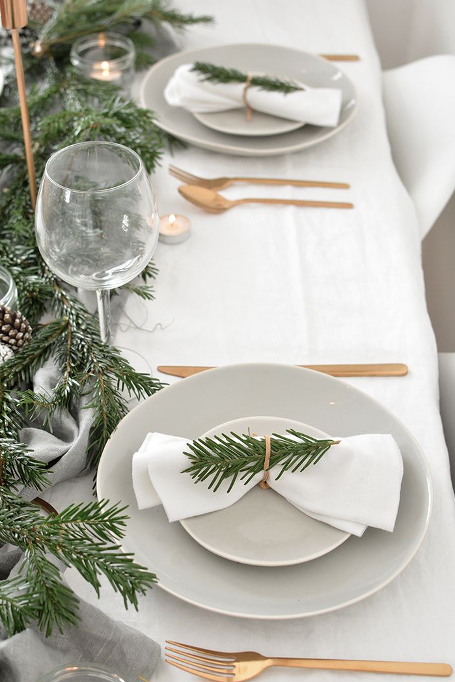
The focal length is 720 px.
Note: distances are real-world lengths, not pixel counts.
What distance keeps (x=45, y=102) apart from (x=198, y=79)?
25cm

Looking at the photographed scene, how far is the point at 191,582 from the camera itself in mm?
590

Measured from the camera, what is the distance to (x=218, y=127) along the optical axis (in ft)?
3.78

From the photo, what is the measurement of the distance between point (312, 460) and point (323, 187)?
23.0 inches

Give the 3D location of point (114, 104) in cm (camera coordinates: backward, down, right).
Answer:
(-107, -35, -17)

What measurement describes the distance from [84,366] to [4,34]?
894mm

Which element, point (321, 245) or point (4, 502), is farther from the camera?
point (321, 245)

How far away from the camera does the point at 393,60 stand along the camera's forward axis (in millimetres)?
2468

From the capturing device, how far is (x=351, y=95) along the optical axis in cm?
124

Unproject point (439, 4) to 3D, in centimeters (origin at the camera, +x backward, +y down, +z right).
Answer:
(-211, -98, 62)

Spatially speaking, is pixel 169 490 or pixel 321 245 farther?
pixel 321 245

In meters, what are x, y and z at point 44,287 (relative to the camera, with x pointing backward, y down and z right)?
(-0.84, -0.06, -0.21)

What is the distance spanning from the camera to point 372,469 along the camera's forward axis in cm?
64

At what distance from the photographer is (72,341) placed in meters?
0.77

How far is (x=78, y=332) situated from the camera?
2.54 ft

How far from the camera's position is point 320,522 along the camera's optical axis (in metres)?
0.63

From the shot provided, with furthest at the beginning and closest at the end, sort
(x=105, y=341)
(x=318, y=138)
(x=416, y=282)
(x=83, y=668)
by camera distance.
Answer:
(x=318, y=138), (x=416, y=282), (x=105, y=341), (x=83, y=668)

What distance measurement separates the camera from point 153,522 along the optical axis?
0.63 meters

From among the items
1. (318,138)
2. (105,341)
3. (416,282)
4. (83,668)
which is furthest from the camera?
(318,138)

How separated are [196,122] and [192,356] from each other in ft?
1.68

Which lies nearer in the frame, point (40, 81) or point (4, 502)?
point (4, 502)

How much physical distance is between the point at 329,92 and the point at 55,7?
0.62m

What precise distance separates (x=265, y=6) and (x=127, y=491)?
1302 mm
